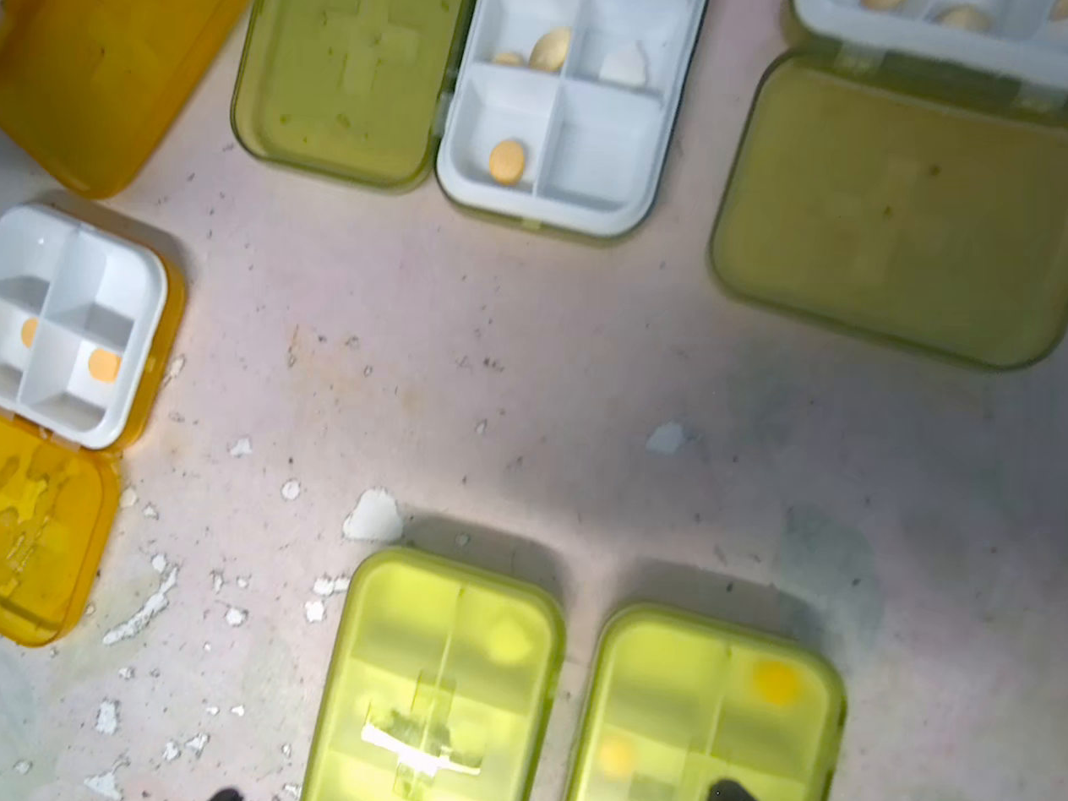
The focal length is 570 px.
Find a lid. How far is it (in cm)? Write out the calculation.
Position in the image: (447, 657)
Edge pixels: (322, 703), (536, 755)
Size in the image = √((536 - 322)² + (755 - 703)²) = 220 px
True size ≈ 6.8 cm
Depth = focal length · true size / size in the image = 570 · 6.8 / 220 = 17.6 cm
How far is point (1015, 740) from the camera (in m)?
0.171
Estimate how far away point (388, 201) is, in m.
0.195
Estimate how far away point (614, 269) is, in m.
0.185
